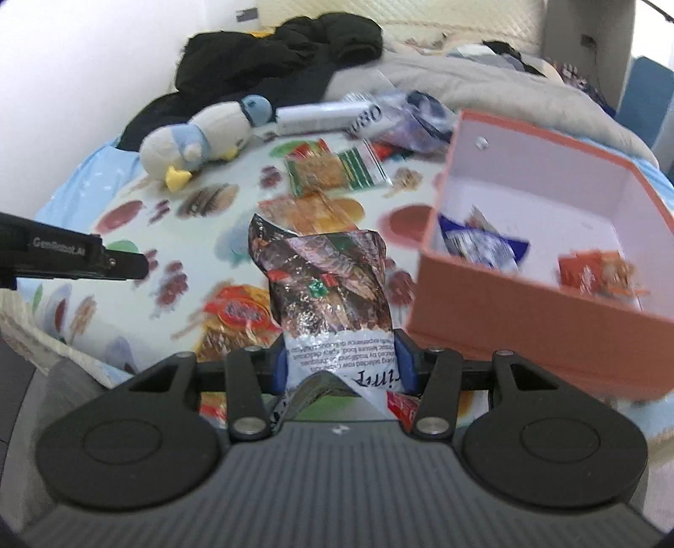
What depth would a depth sensor at the camera report for the surface at <201, 190> (inches)?
The depth is 19.5 inches.

Tell me the distance from the viewpoint to the surface at <509, 81>. Use inches.
Around 29.8 inches.

Please determine how far apart the surface at <75, 241> and the surface at <580, 363> are. Use inches.
It's about 13.0 inches.

Estimate, in the real 3D scene, the distance from the surface at <481, 33> to the surface at <176, 116>. Use inches.
roughly 68.7 inches

Which is farther out, the surface at <269, 82> or the surface at <580, 363>?
Farther: the surface at <269, 82>

Depth order question: does the surface at <75, 241> come after the surface at <481, 33> going away from the camera?
no

What depth does the camera see the surface at <176, 116> at (inches)?
26.6 inches.

